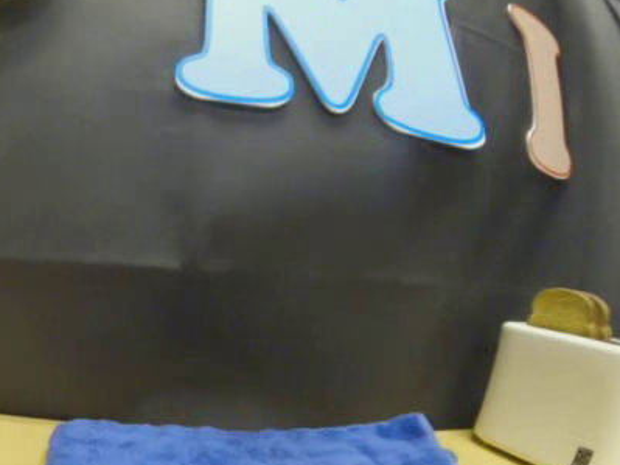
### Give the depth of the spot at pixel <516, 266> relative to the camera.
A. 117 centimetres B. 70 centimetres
B. 70 centimetres

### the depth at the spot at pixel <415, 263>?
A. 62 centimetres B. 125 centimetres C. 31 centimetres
A. 62 centimetres

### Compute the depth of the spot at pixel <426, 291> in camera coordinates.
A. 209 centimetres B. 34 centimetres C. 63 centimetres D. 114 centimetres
C. 63 centimetres

